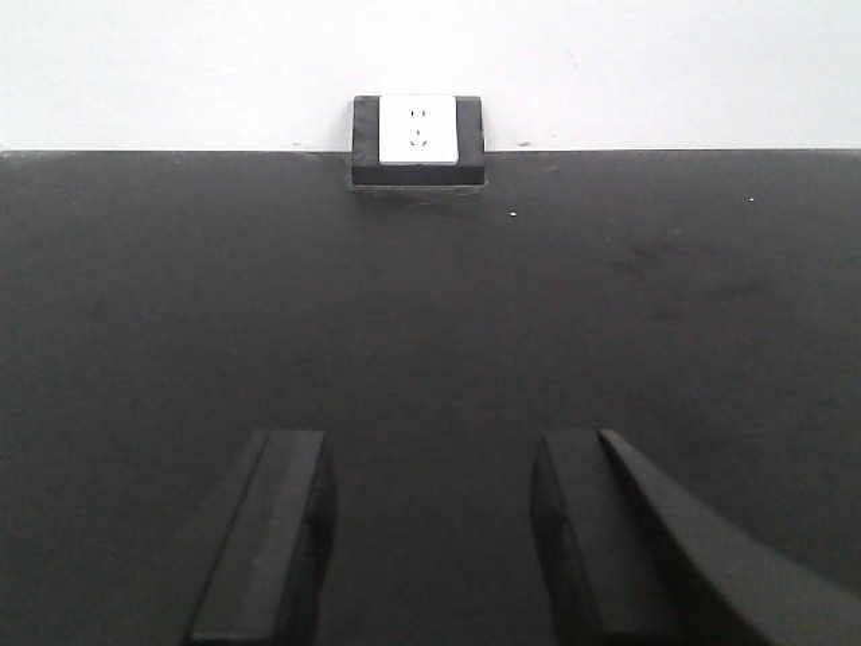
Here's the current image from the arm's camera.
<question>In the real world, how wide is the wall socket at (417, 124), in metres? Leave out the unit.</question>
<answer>0.08</answer>
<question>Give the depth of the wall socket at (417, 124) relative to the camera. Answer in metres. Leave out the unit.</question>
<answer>0.74</answer>
